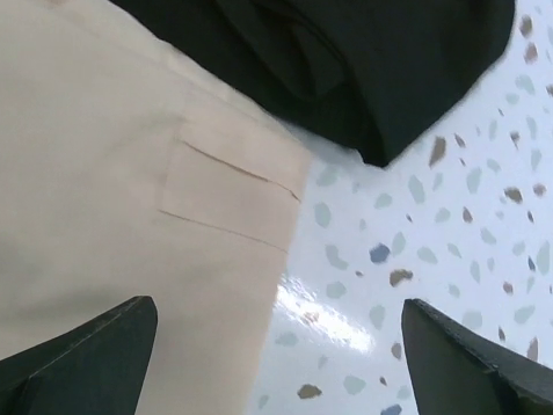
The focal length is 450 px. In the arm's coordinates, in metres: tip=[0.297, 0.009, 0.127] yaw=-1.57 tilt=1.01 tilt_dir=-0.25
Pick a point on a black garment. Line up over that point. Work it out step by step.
Black garment: pixel (356, 44)
Spot straight below the gripper: (226, 299)
Gap right in the image ≈ 0.058 m
Gap up in the image ≈ 0.129 m
Image right, in the arm's axes = (cos(yaw), sin(yaw)) = (cos(-1.57), sin(-1.57)) = (0.001, -1.000)
Image up, in the arm's axes = (-sin(yaw), cos(yaw)) = (1.000, 0.001)
Move = gap right · image right + gap up · image up = 0.058 · (0.001, -1.000) + 0.129 · (1.000, 0.001) = (0.129, -0.058) m
Target = tip + move = (0.297, 0.009) + (0.129, -0.058) = (0.426, -0.049) m
Length of the move = √(0.129² + (-0.058)²) = 0.141 m
Lined up to begin with (within 0.02 m)? 0.141 ≥ 0.02, so no
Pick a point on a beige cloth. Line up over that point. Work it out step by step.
Beige cloth: pixel (99, 174)
Spot straight below the gripper: (226, 299)
Gap right in the image ≈ -0.059 m
Gap up in the image ≈ 0.053 m
Image right, in the arm's axes = (cos(yaw), sin(yaw)) = (cos(-1.57), sin(-1.57)) = (0.001, -1.000)
Image up, in the arm's axes = (-sin(yaw), cos(yaw)) = (1.000, 0.001)
Move = gap right · image right + gap up · image up = -0.059 · (0.001, -1.000) + 0.053 · (1.000, 0.001) = (0.053, 0.059) m
Target = tip + move = (0.297, 0.009) + (0.053, 0.059) = (0.350, 0.068) m
Length of the move = √(0.053² + 0.059²) = 0.079 m
Lined up to begin with (within 0.02 m)? 0.079 ≥ 0.02, so no
